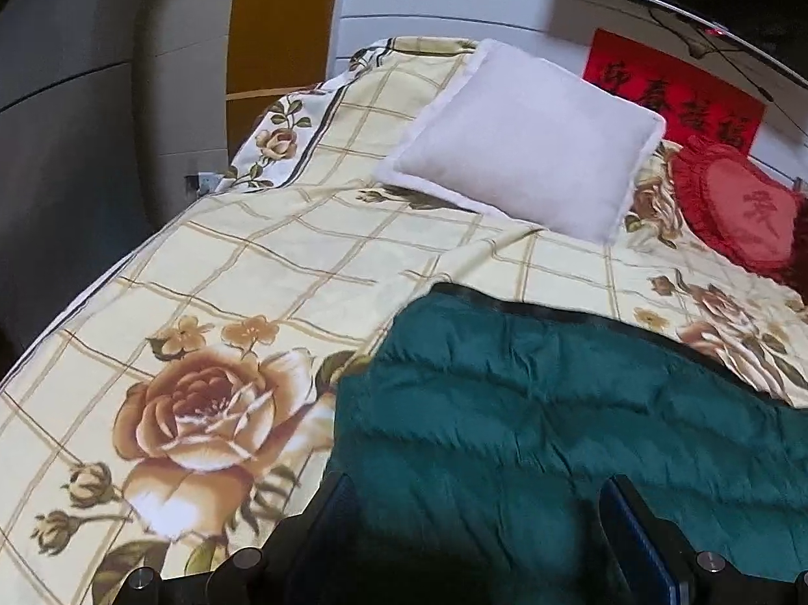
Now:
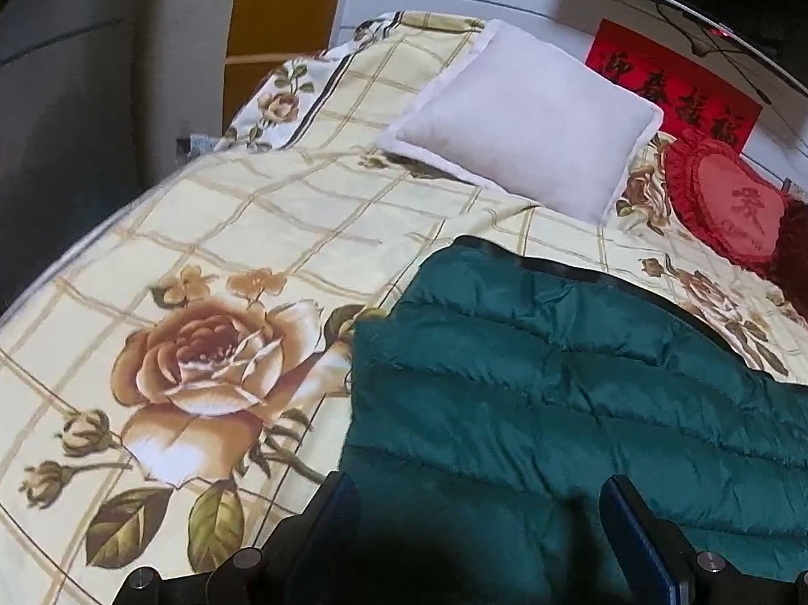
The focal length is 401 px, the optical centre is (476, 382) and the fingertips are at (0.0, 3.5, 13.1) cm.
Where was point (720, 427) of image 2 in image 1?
[719, 478]
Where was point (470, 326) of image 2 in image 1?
[444, 385]
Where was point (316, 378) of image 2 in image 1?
[304, 432]
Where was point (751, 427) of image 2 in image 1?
[756, 472]
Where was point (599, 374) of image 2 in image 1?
[579, 431]
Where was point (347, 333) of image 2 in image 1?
[335, 385]
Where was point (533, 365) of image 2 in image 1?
[507, 425]
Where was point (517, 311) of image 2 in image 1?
[493, 366]
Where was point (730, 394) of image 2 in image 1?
[735, 435]
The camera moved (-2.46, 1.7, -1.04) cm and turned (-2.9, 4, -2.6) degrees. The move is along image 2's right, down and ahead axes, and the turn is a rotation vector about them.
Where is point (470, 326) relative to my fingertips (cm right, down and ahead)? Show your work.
Match in image 1: (444, 385)
Lens distortion: small
Without the rotation = (444, 385) rotated by (2.9, -4, 2.6) degrees = (416, 363)
Parallax in x = 416 - 470 = -54 px
Pixels from centre = 416 - 476 = -60 px
Depth = (focal length · move right - pixels from centre · move ahead) / parallax = (401 · (-2.46) - (-60) · (-1.04)) / (-54) = (-986.46 - 62.4) / (-54) = -1048.86 / (-54) = 19.4 cm
Right of the camera = (x - centre x) · depth / focal length = (470 - 476) · 19.4 / 401 = -0.3 cm
Down from the camera = (y - centre y) · depth / focal length = (326 - 382) · 19.4 / 401 = -2.7 cm
Offset = (right, down, depth) - fingertips = (-0.3, -2.7, 19.4) - (0.0, 3.5, 13.1) = (-0.3, -6.2, 6.3) cm
Between the fingers? no
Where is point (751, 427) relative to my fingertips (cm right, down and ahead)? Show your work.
Match in image 1: (756, 472)
Lens distortion: noticeable, but triangulation still works here
Without the rotation = (756, 472) rotated by (2.9, -4, 2.6) degrees = (710, 459)
Parallax in x = 710 - 751 = -41 px
Pixels from centre = 710 - 476 = 234 px
Depth = (focal length · move right - pixels from centre · move ahead) / parallax = (401 · (-2.46) - 234 · (-1.04)) / (-41) = (-986.46 - (-243.36)) / (-41) = -743.1 / (-41) = 18.1 cm
Right of the camera ≈ 15.1 cm
Down from the camera ≈ 2.5 cm
Offset = (right, down, depth) - fingertips = (15.1, 2.5, 18.1) - (0.0, 3.5, 13.1) = (15.1, -1.0, 5.0) cm
Between the fingers? no
